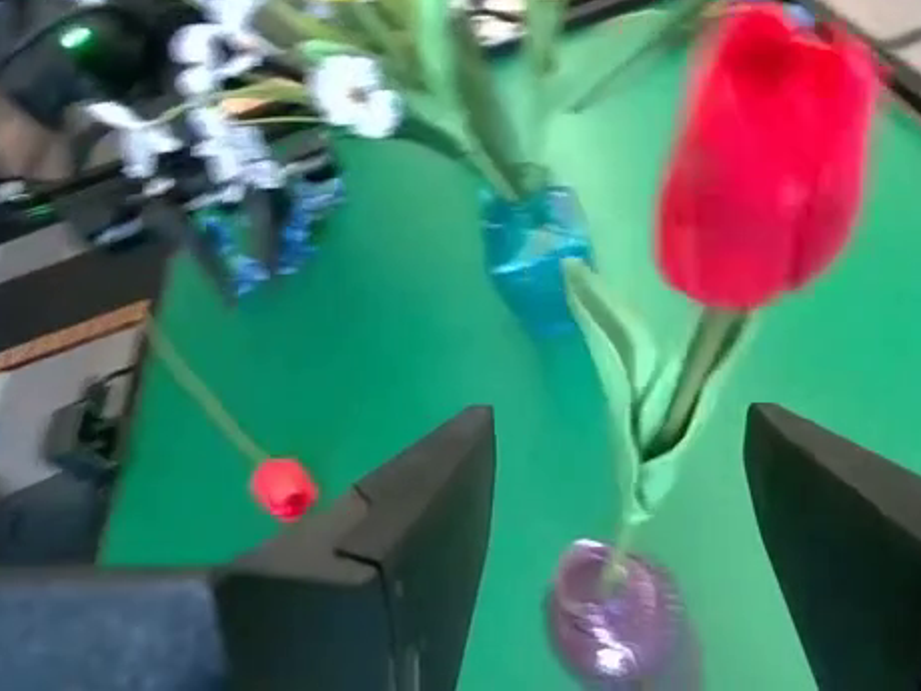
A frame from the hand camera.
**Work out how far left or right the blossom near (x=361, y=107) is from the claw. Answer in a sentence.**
The off-center distance of the blossom near (x=361, y=107) from the gripper centerline is 9.4 cm left.

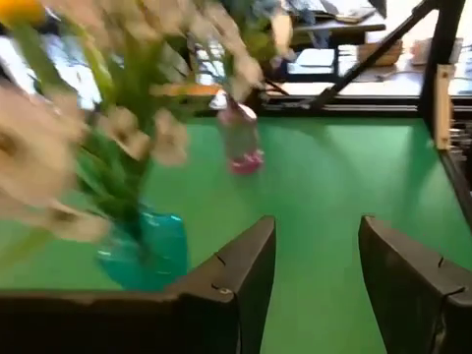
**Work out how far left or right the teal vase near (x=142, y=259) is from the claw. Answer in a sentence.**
The off-center distance of the teal vase near (x=142, y=259) from the gripper centerline is 15.2 cm left.

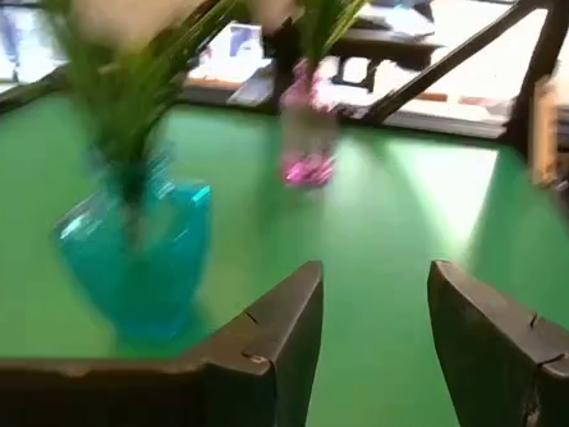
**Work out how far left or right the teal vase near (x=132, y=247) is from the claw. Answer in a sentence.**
The off-center distance of the teal vase near (x=132, y=247) from the gripper centerline is 12.9 cm left.

